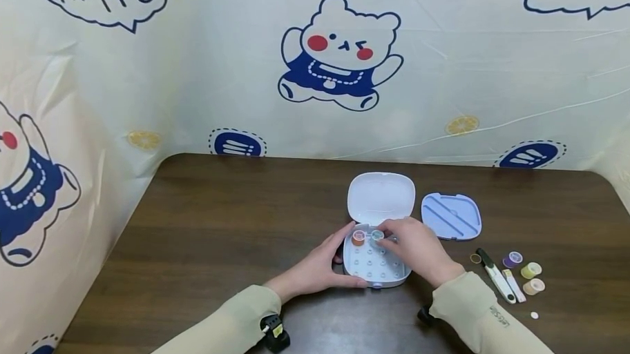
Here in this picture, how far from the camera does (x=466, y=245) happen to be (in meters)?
0.578

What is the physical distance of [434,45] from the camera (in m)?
0.464

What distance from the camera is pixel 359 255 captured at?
1.889 ft

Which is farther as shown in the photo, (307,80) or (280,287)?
(307,80)

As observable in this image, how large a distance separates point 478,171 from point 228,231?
0.563 metres

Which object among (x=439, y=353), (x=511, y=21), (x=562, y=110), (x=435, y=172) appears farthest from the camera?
(x=435, y=172)

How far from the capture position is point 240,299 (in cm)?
44.1

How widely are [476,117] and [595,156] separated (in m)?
0.326

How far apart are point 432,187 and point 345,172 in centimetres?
19.7

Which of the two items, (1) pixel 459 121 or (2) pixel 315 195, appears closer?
(1) pixel 459 121

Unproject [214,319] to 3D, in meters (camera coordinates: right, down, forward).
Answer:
(-0.125, 0.200, 0.424)

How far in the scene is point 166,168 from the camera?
2.526 ft

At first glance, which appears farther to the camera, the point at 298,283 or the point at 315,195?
the point at 315,195

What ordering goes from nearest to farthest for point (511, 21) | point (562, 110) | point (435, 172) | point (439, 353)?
1. point (511, 21)
2. point (439, 353)
3. point (562, 110)
4. point (435, 172)

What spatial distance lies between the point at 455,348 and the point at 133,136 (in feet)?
2.267

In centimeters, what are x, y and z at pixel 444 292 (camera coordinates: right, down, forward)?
(17.2, 17.3, 41.1)

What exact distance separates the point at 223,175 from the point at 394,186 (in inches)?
15.30

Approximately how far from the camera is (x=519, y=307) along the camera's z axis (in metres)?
0.494

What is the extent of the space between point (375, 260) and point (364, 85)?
1.109 feet

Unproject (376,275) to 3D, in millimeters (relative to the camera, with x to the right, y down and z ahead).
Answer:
(106, 190, 547)

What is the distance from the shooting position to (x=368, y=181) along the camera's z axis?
54.9 centimetres

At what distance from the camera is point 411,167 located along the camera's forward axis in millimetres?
734

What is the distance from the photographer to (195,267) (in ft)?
1.944
